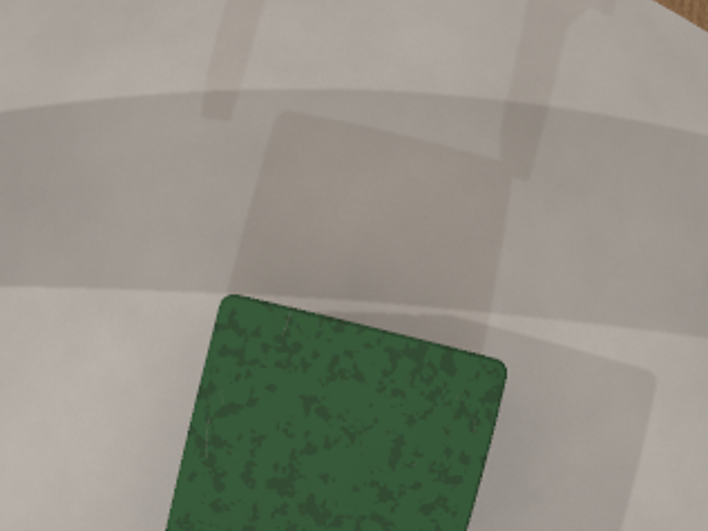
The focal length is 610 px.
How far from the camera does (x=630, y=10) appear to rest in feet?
0.652

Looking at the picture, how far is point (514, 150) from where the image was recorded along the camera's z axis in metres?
0.185

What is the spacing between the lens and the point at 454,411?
13.7cm

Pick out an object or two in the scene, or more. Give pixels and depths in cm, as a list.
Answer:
- sponge (316, 525): 13.1 cm

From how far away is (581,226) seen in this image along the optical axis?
181mm

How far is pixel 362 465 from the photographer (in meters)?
0.134
